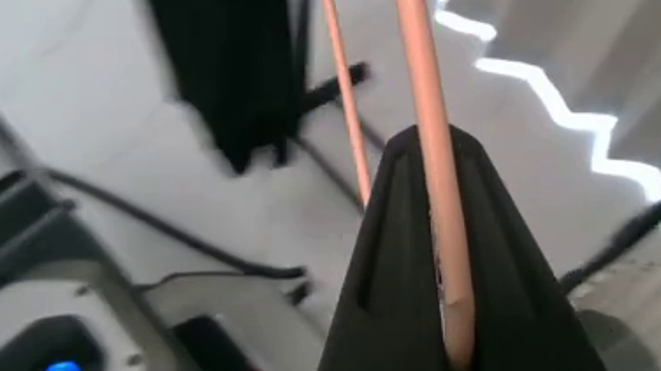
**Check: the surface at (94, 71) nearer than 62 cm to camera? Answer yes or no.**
no

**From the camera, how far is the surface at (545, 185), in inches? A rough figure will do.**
52 in

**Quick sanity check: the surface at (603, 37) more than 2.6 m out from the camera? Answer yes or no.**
no

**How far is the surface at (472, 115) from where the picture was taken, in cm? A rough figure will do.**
141 cm

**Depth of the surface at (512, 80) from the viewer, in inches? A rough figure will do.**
57 in

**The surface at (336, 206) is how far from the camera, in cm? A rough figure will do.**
127 cm

